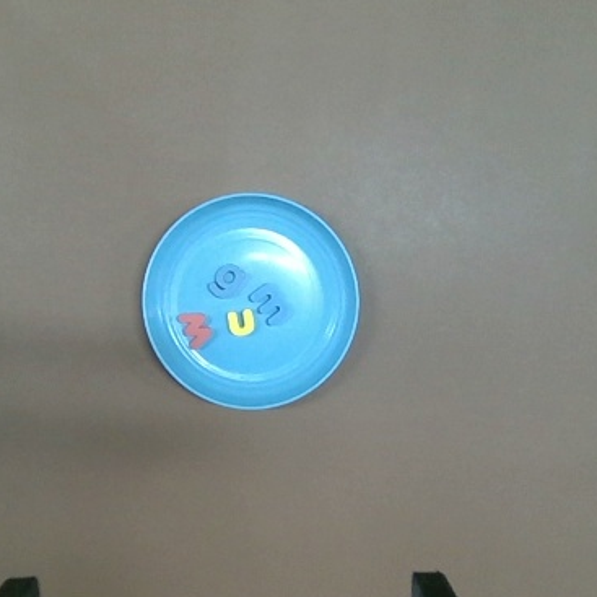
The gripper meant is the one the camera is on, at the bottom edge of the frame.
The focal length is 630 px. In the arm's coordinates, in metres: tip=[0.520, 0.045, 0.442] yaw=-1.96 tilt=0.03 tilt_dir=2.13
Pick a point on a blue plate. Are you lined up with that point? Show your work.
Blue plate: pixel (251, 278)
Going straight down, the gripper lands at: (263, 350)
Offset right in the image ≈ -0.011 m
Offset up in the image ≈ 0.068 m
Image right, in the arm's axes = (cos(yaw), sin(yaw)) = (cos(-1.96), sin(-1.96)) = (-0.379, -0.925)
Image up, in the arm's axes = (-sin(yaw), cos(yaw)) = (0.925, -0.379)
Move = offset right × image right + offset up × image up = -0.011 × (-0.379, -0.925) + 0.068 × (0.925, -0.379) = (0.067, -0.016) m
Target = tip + move = (0.520, 0.045) + (0.067, -0.016) = (0.587, 0.029) m
Distance to move = √(0.067² + (-0.016)²) = 0.069 m
Lined up (within 0.02 m)? 0.069 ≥ 0.02, so no
